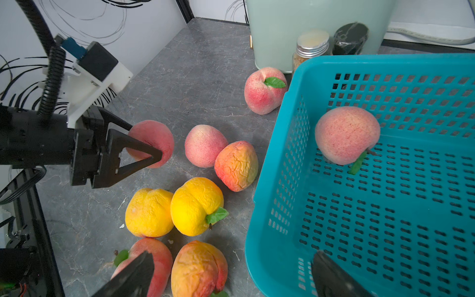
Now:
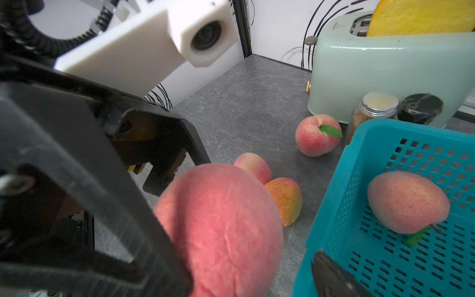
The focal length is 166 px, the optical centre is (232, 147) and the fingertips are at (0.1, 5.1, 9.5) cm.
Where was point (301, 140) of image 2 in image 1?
[249, 99]
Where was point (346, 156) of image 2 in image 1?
[285, 103]
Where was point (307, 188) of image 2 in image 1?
[263, 146]
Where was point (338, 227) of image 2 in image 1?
[287, 175]
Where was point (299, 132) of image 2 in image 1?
[246, 91]
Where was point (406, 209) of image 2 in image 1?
[344, 140]
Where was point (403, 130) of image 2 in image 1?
[335, 64]
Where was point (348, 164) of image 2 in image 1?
[287, 111]
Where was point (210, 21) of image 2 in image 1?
out of view
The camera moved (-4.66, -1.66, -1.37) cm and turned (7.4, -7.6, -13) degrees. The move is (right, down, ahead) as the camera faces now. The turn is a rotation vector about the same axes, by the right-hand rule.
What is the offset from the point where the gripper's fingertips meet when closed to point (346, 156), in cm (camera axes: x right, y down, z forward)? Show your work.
In image 1: (285, 103)
Lens distortion: small
Corrected for the turn = (285, 103) rotated by (-7.4, 7.6, 13) degrees = (315, 139)
Shift in x = 315 - 346 = -31 px
Pixels from centre = 315 - 232 = 83 px
Depth = (focal length * move right - pixels from centre * move ahead) / shift = (166 * (-4.66) - 83 * (-1.37)) / (-31) = (-773.56 - (-113.71)) / (-31) = -659.85 / (-31) = 21.3 cm
Right of the camera = (x - centre x) * depth / focal length = (346 - 232) * 21.3 / 166 = 14.6 cm
Down from the camera = (y - centre y) * depth / focal length = (156 - 147) * 21.3 / 166 = 1.2 cm
From the fingertips = (right, down, depth) - fingertips = (14.6, 1.2, 21.3) - (0.1, 5.1, 9.5) = (14.5, -3.9, 11.8) cm
Would the fingertips close on that exact spot? no
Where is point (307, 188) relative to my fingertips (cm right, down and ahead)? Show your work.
In image 1: (263, 146)
Lens distortion: small
Corrected for the turn = (263, 146) rotated by (-7.4, 7.6, 13) degrees = (284, 178)
Shift in x = 284 - 307 = -23 px
Pixels from centre = 284 - 232 = 52 px
Depth = (focal length * move right - pixels from centre * move ahead) / shift = (166 * (-4.66) - 52 * (-1.37)) / (-23) = (-773.56 - (-71.24)) / (-23) = -702.32 / (-23) = 30.5 cm
Right of the camera ~ 13.8 cm
Down from the camera ~ 7.0 cm
From the fingertips = (right, down, depth) - fingertips = (13.8, 7.0, 30.5) - (0.1, 5.1, 9.5) = (13.7, 1.9, 21.0) cm
Would the fingertips close on that exact spot? no
